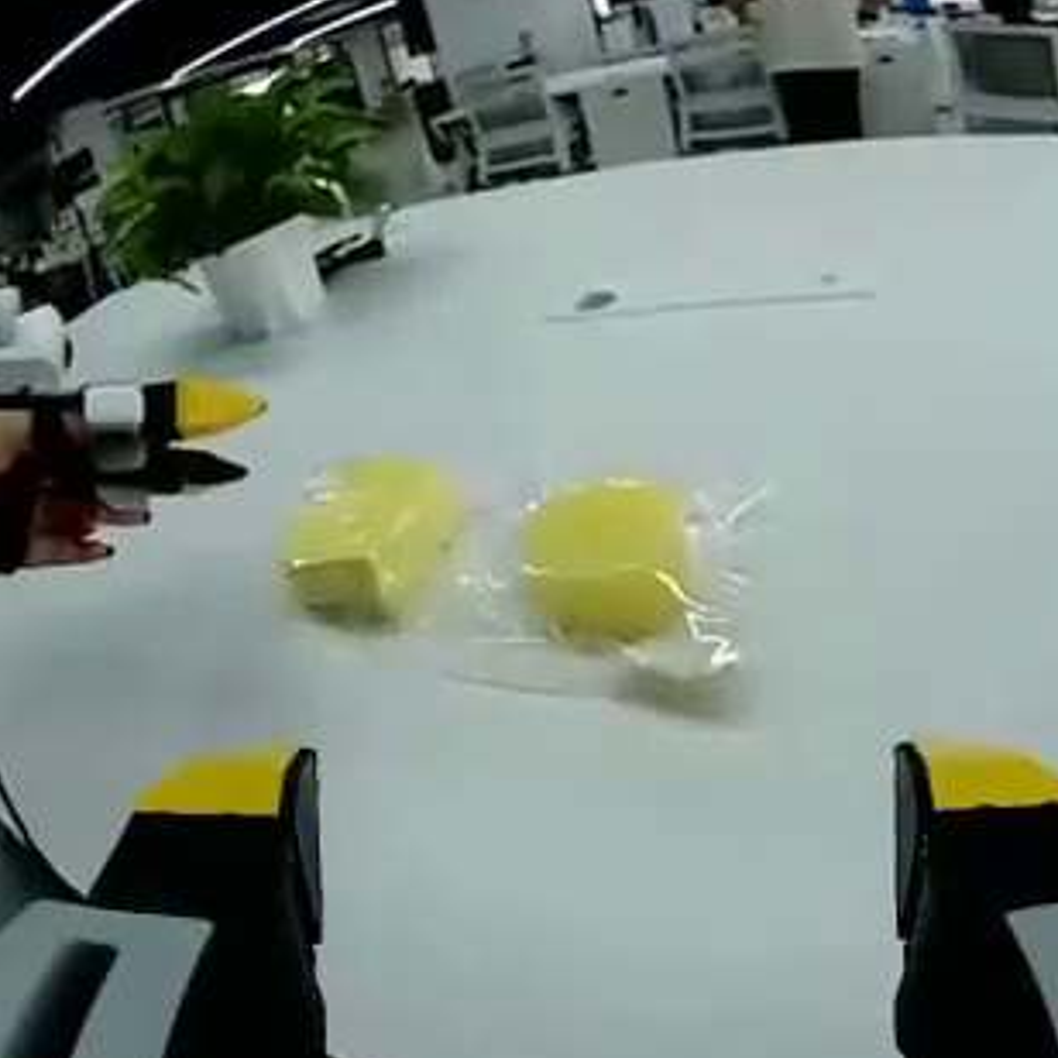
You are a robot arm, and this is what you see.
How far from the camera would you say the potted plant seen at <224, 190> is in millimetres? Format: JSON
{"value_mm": 708}
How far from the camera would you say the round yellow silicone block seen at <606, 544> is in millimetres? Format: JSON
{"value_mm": 319}
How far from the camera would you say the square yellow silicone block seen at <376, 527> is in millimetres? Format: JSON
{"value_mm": 368}
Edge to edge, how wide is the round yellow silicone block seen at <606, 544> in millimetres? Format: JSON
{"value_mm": 74}
